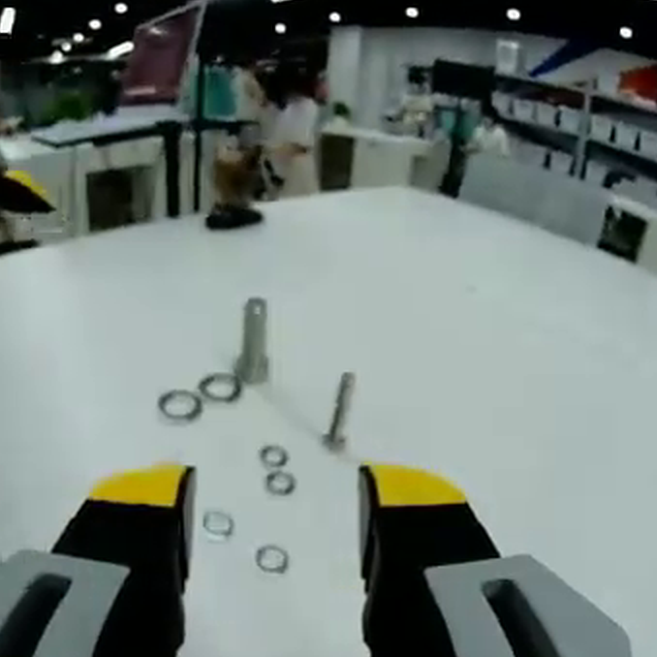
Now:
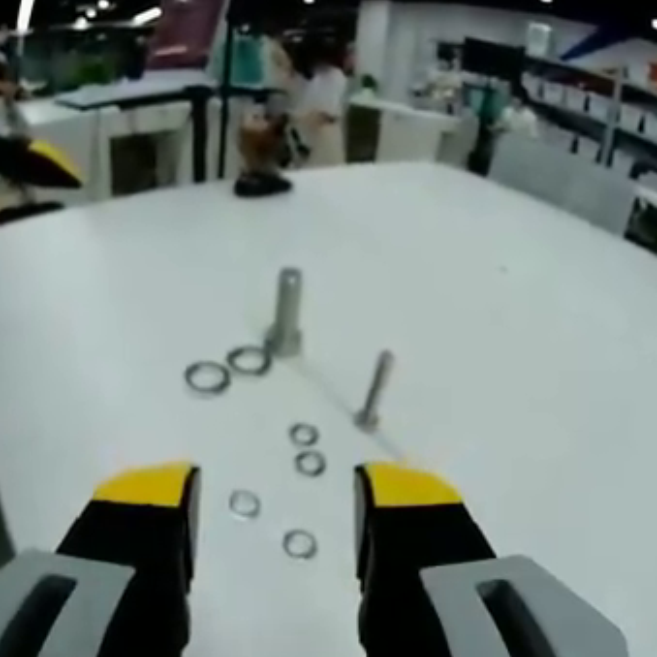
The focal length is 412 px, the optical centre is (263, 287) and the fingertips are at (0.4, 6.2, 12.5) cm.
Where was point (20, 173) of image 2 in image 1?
[0, 201]
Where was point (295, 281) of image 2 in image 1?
[261, 311]
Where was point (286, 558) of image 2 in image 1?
[259, 573]
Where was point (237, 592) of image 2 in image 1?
[216, 602]
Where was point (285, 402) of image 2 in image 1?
[255, 426]
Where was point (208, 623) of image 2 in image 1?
[195, 629]
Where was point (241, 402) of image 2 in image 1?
[212, 427]
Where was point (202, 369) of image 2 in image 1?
[175, 397]
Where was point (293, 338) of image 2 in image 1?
[261, 365]
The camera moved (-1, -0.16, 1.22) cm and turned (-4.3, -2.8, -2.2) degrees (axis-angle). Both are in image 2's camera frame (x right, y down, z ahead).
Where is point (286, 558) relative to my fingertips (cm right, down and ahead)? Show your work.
Same point in image 1: (259, 573)
Lens distortion: too large to triangulate
Estimated depth ≈ 17.4 cm
Right of the camera ≈ 1.2 cm
Down from the camera ≈ 13.6 cm
From the fingertips = (right, down, depth) - fingertips = (1.2, 13.6, 17.4) - (0.4, 6.2, 12.5) = (0.8, 7.4, 4.9) cm
Is that point where the fingertips would close? no
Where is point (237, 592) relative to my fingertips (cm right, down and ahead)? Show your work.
Same point in image 1: (216, 602)
Lens distortion: too large to triangulate
Estimated depth ≈ 15.7 cm
Right of the camera ≈ -1.2 cm
Down from the camera ≈ 14.5 cm
From the fingertips = (right, down, depth) - fingertips = (-1.2, 14.5, 15.7) - (0.4, 6.2, 12.5) = (-1.6, 8.3, 3.2) cm
Is that point where the fingertips would close? no
